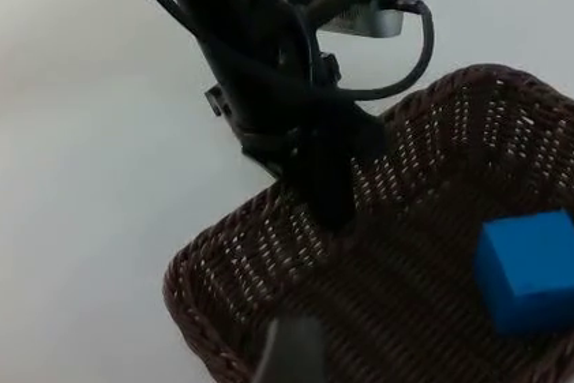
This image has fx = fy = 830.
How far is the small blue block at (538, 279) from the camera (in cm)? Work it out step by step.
Physical size ~ 7.0 cm
Opposite edges: (529, 217), (546, 333)
Size in pixels = sqrt((546 - 529)**2 + (333 - 217)**2) = 117 px
Depth = focal length * physical size / size in pixels = 830 * 7.0 / 117 = 49.7 cm
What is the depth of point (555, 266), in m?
0.472
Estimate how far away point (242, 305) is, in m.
0.514
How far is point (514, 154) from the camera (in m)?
0.586
